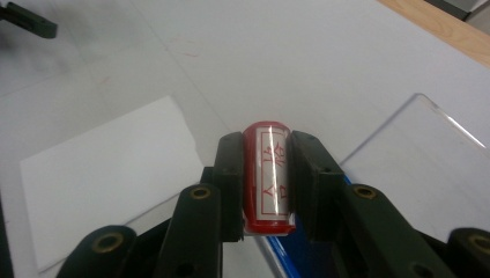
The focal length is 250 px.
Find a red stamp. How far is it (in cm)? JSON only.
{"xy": [266, 174], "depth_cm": 8.9}
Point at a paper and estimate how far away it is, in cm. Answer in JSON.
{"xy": [109, 178], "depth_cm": 22.1}
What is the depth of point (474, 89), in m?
0.279
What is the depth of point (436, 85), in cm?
28.3
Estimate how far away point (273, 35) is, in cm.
32.6
